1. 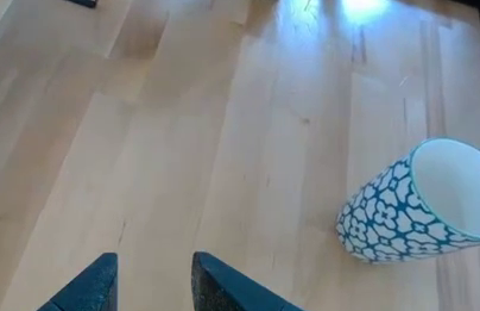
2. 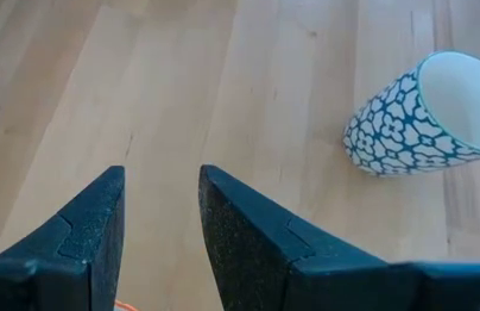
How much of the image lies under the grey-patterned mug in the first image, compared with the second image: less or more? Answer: less
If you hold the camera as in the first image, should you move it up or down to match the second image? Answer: down
